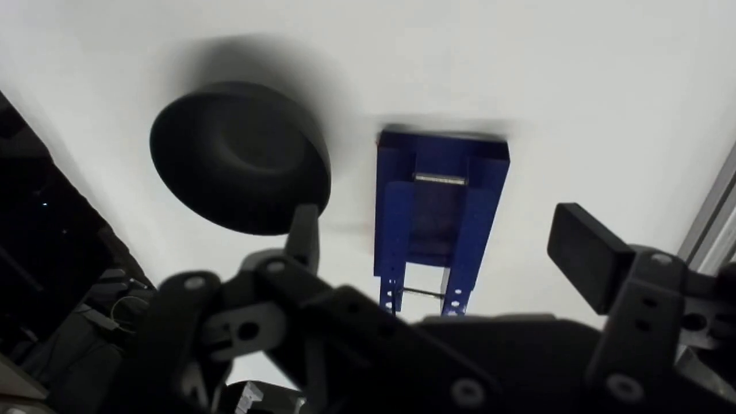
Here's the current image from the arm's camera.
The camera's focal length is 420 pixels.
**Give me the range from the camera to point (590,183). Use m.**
0.420 m

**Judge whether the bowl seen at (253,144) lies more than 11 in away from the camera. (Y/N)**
Y

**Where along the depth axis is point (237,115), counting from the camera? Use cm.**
41.6 cm

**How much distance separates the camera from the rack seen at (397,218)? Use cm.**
43.5 cm

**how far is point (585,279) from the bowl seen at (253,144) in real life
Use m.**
0.377 m

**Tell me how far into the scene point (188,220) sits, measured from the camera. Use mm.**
535 mm

